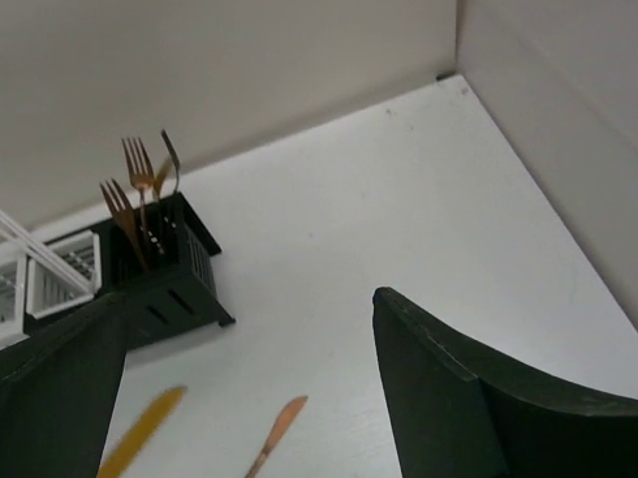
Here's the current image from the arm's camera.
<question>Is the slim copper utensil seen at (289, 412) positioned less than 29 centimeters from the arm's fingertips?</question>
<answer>Nope</answer>
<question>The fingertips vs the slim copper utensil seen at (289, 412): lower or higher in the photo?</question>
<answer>Higher</answer>
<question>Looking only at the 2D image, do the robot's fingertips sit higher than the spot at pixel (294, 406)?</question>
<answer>Yep</answer>
